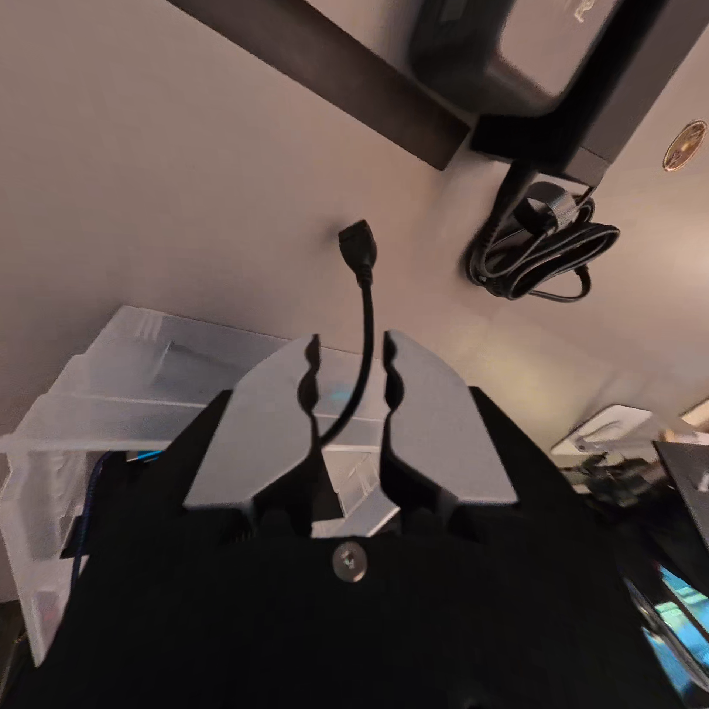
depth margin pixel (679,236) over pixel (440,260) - 0.09m.
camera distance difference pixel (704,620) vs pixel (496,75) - 2.37m.
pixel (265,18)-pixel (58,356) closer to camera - Pixel (265,18).
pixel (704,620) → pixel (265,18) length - 4.44m.
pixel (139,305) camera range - 0.18m.
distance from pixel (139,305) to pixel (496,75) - 0.20m.
